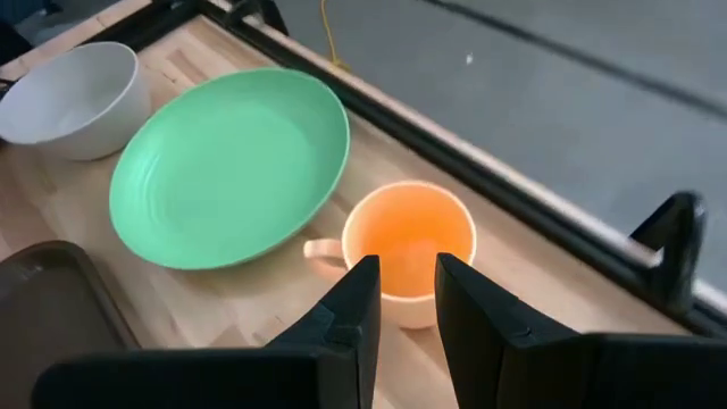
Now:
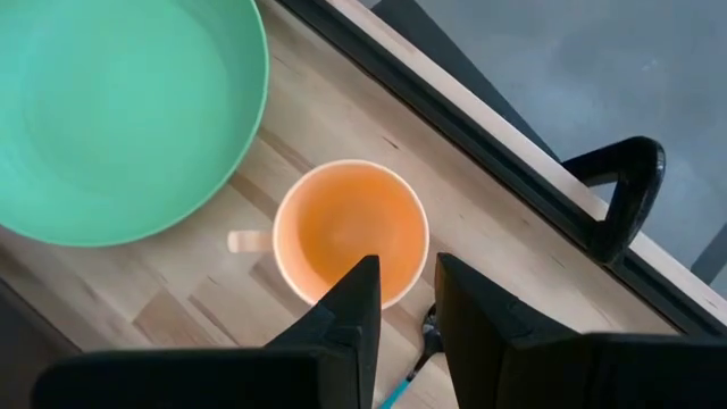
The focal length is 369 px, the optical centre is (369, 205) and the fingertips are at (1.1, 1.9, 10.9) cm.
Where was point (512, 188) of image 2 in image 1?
[566, 246]
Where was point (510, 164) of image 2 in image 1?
[562, 224]
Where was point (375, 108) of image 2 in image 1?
[430, 182]
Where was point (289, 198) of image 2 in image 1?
[353, 217]
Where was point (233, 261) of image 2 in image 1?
[299, 304]
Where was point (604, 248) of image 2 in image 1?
[665, 290]
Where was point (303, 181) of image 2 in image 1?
[366, 201]
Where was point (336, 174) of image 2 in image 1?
[397, 197]
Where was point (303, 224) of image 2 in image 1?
[366, 251]
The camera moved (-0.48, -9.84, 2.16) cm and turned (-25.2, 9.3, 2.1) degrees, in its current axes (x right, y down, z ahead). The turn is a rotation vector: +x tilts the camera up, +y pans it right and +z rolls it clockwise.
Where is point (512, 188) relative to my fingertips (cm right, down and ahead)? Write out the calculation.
In image 1: (566, 246)
Lens distortion: small
With the camera's turn undone = (566, 246) rotated by (25.2, -9.3, -2.1) degrees = (500, 75)
Shift in y = 75 - 188 = -113 px
Pixels from centre = 75 - 205 = -130 px
Depth = (focal length * move down - pixels from centre * move ahead) / shift = (369 * (-9.84) - (-130) * 2.16) / (-113) = (-3630.96 - (-280.8)) / (-113) = -3350.16 / (-113) = 29.6 cm
Right of the camera = (x - centre x) * depth / focal length = (512 - 369) * 29.6 / 369 = 11.5 cm
Down from the camera = (y - centre y) * depth / focal length = (188 - 205) * 29.6 / 369 = -1.4 cm
From the fingertips = (right, down, depth) - fingertips = (11.5, -1.4, 29.6) - (1.1, 1.9, 10.9) = (10.4, -3.3, 18.7) cm
Is that point where the fingertips would close? no
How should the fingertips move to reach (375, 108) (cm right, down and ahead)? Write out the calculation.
In image 1: (430, 182)
Lens distortion: small
With the camera's turn undone = (430, 182) rotated by (25.2, -9.3, -2.1) degrees = (368, 2)
Shift in y = 2 - 108 = -106 px
Pixels from centre = 2 - 205 = -203 px
Depth = (focal length * move down - pixels from centre * move ahead) / shift = (369 * (-9.84) - (-203) * 2.16) / (-106) = (-3630.96 - (-438.48)) / (-106) = -3192.48 / (-106) = 30.1 cm
Right of the camera = (x - centre x) * depth / focal length = (375 - 369) * 30.1 / 369 = 0.5 cm
Down from the camera = (y - centre y) * depth / focal length = (108 - 205) * 30.1 / 369 = -7.9 cm
From the fingertips = (right, down, depth) - fingertips = (0.5, -7.9, 30.1) - (1.1, 1.9, 10.9) = (-0.6, -9.8, 19.2) cm
Is that point where the fingertips would close? no
